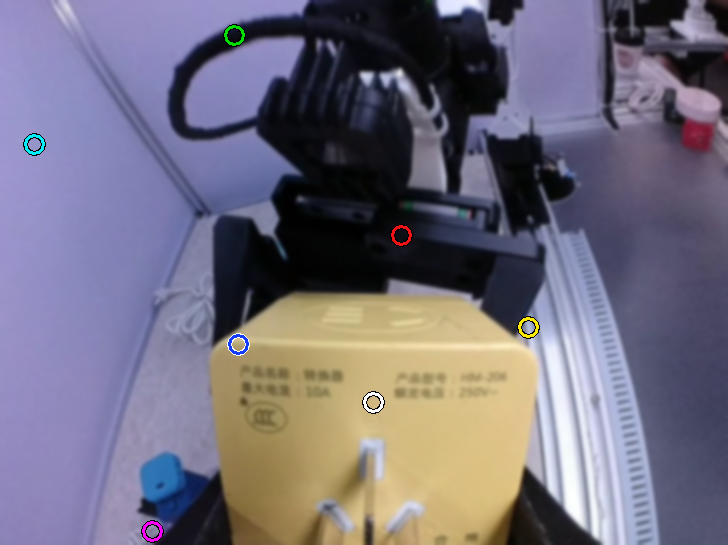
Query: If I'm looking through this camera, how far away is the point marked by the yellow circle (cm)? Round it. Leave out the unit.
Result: 53
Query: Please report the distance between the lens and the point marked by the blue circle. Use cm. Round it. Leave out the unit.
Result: 7
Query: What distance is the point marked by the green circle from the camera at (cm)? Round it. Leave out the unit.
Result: 10
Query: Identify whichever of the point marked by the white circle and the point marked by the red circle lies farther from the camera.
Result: point marked by the red circle
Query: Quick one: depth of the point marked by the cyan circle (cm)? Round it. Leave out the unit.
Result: 56
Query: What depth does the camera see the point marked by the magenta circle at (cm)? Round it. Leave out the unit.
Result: 49
